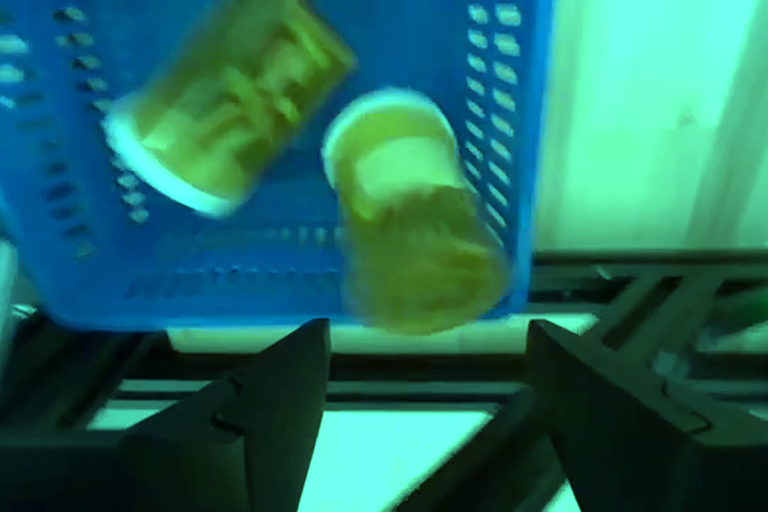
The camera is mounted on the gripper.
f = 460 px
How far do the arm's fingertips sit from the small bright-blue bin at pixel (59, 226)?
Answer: ~13.6 cm.
